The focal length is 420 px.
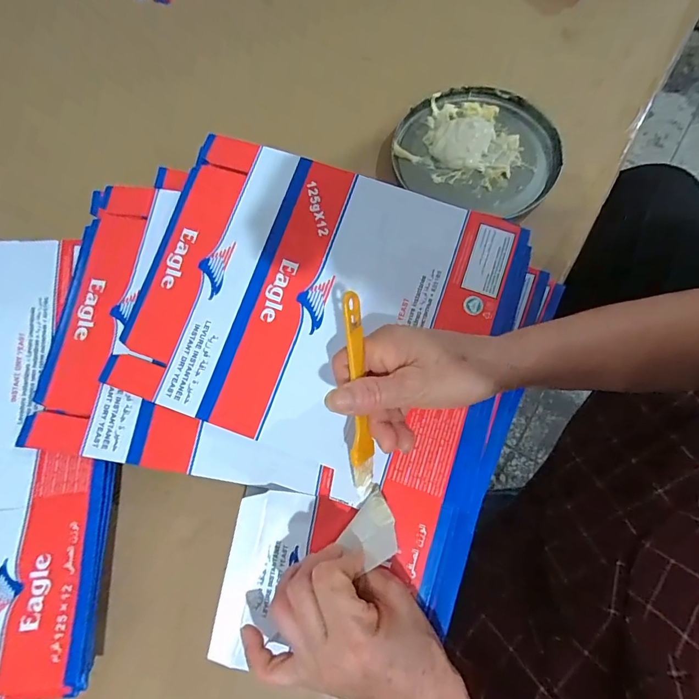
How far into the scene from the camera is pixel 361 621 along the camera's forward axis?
0.218 meters

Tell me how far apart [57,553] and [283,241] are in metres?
0.288

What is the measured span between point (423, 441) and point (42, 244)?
1.225ft

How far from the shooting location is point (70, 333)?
1.149ft

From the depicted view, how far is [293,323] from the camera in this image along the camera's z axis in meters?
0.336

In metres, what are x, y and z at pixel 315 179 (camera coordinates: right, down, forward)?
(-0.029, -0.145, 0.356)

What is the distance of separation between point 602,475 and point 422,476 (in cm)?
21.2

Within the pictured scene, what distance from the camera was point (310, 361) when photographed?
331 mm

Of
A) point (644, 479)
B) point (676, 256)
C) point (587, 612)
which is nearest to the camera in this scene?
point (587, 612)

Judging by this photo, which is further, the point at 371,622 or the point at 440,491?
the point at 440,491

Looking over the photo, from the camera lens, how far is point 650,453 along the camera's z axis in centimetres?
38.0

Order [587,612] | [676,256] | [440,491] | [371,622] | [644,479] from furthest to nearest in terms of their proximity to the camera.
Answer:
1. [676,256]
2. [644,479]
3. [587,612]
4. [440,491]
5. [371,622]

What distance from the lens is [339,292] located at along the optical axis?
1.117 ft

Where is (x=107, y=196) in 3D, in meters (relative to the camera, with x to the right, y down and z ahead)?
(-0.222, -0.141, 0.385)

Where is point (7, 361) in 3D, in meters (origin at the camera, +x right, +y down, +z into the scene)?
(-0.289, 0.010, 0.352)

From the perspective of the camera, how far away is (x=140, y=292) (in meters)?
0.352

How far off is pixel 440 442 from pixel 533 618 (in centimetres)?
18.7

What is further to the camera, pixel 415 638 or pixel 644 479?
pixel 644 479

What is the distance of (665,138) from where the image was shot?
1368 mm

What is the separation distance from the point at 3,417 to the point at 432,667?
36.3 centimetres

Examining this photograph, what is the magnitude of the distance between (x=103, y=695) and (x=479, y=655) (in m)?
0.295

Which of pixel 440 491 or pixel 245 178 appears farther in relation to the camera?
pixel 245 178

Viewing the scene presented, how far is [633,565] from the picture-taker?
33.8 cm
